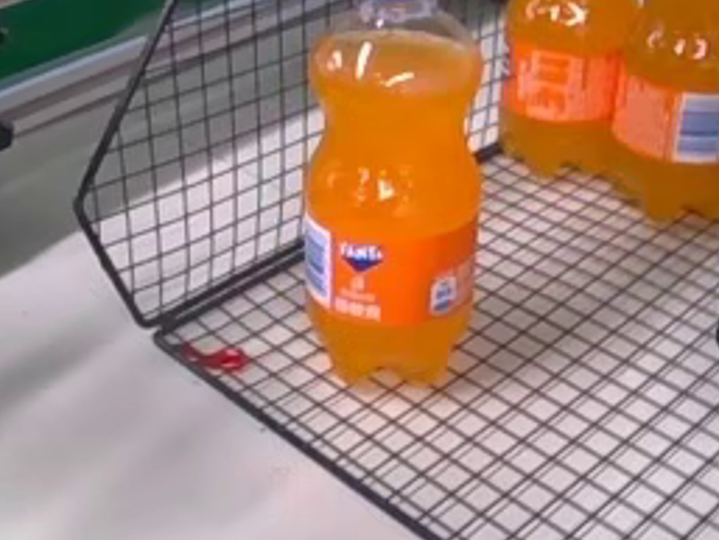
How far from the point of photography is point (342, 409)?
0.400 metres

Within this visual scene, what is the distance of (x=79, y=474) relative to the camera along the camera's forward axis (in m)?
0.370

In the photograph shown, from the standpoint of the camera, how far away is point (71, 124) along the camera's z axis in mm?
501

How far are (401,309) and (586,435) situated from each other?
0.078 meters

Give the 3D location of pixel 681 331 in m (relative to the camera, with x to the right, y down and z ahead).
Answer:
(0.123, 0.023, 0.438)

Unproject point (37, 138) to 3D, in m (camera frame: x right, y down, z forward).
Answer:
(-0.147, -0.060, 0.491)

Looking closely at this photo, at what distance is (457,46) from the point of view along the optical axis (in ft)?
1.174

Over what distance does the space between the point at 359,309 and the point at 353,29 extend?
0.095 metres

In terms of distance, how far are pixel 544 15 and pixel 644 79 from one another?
0.054 metres

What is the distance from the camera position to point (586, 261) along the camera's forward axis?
477 millimetres

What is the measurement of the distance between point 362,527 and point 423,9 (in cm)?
16.6

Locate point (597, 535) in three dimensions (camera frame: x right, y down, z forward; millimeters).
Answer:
(73, 83, 353)

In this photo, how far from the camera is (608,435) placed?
15.42 inches

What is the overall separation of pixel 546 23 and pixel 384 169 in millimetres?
168

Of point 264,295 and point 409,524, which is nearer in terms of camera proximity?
point 409,524

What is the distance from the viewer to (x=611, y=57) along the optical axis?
1.613ft

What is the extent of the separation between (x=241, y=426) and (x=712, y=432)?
0.163 m

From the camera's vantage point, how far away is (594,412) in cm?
40.2

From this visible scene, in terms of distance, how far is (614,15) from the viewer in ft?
1.589
